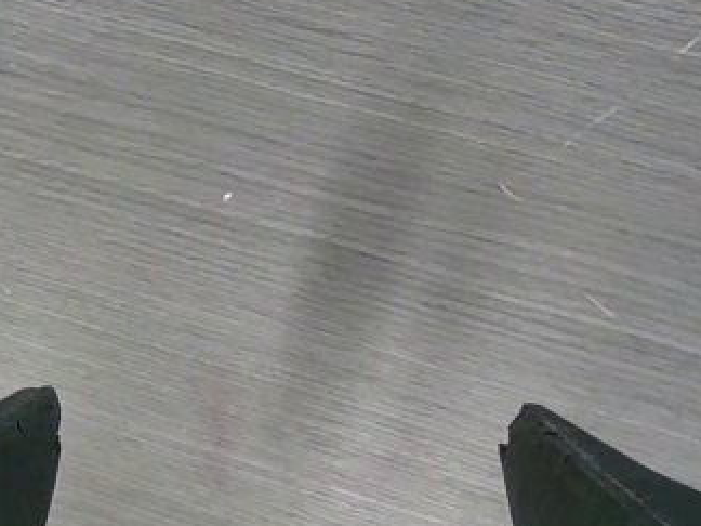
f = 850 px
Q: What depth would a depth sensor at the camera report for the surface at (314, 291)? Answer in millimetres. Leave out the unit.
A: 295
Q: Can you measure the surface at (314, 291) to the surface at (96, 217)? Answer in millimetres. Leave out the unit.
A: 84
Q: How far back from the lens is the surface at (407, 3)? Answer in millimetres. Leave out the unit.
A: 287
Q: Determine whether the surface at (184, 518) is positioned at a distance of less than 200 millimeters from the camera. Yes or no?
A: No.
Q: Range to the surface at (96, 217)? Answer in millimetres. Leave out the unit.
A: 302
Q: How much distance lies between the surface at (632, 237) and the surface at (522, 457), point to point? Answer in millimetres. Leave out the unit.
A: 161
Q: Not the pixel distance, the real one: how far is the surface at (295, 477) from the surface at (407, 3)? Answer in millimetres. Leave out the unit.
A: 167
